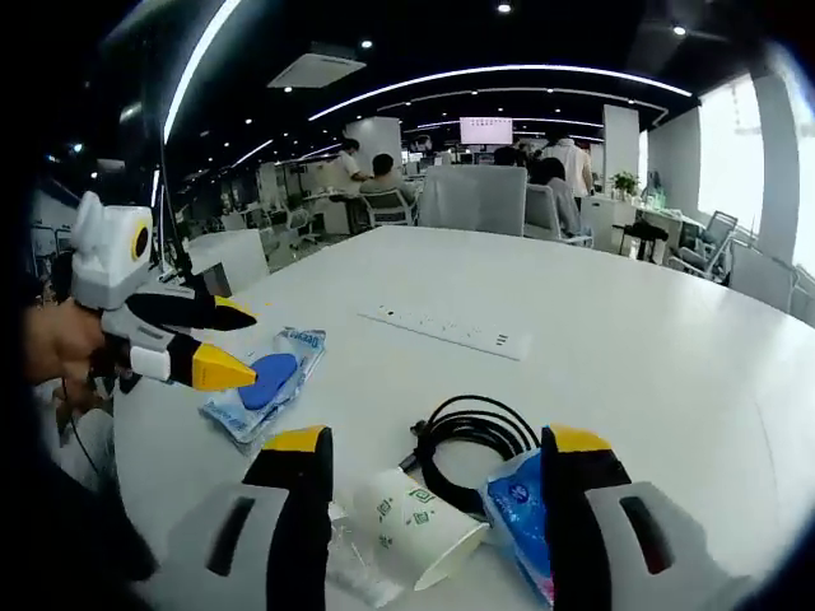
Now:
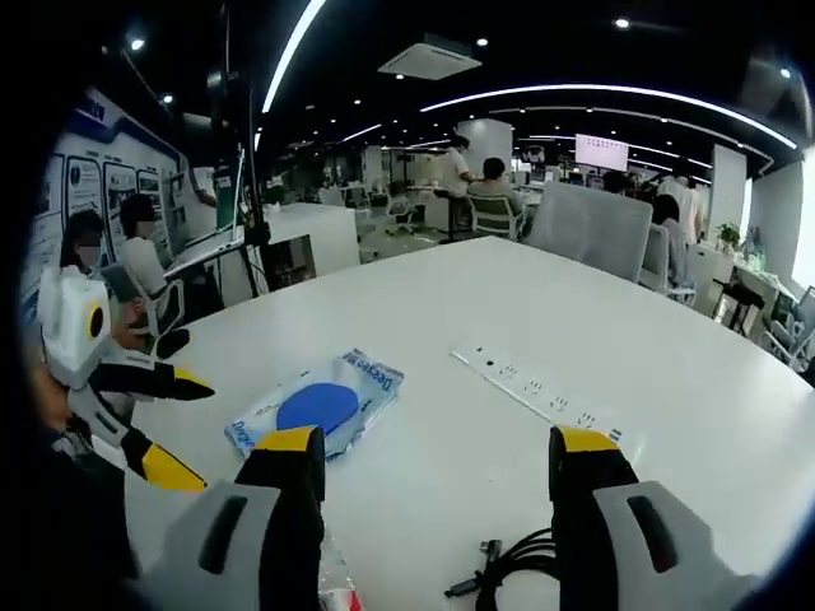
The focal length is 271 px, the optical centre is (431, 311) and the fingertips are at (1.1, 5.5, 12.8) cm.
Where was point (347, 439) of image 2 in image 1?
[294, 386]
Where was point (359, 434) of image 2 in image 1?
[302, 379]
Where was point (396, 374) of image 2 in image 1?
[319, 332]
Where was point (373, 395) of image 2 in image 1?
[306, 352]
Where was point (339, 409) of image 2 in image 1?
[284, 369]
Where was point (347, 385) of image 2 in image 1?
[285, 351]
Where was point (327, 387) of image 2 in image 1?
[271, 357]
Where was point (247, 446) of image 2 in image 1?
[226, 418]
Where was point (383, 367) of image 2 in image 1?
[309, 331]
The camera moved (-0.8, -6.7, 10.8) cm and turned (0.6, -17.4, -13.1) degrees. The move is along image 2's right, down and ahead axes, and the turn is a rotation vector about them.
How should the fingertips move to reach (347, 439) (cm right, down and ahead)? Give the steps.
Same point in image 1: (294, 386)
Lens distortion: too large to triangulate
Depth by eye ≈ 25.4 cm
Right of the camera ≈ -9.0 cm
Down from the camera ≈ 13.6 cm
From the fingertips = (right, down, depth) - fingertips = (-9.0, 13.6, 25.4) - (1.1, 5.5, 12.8) = (-10.1, 8.1, 12.6) cm
Between the fingers? no
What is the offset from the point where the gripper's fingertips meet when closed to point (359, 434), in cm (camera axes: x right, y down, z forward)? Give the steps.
Same point in image 1: (302, 379)
Lens distortion: too large to triangulate
Depth by eye ≈ 26.4 cm
Right of the camera ≈ -7.8 cm
Down from the camera ≈ 13.3 cm
From the fingertips = (right, down, depth) - fingertips = (-7.8, 13.3, 26.4) - (1.1, 5.5, 12.8) = (-8.9, 7.8, 13.6) cm
Between the fingers? no
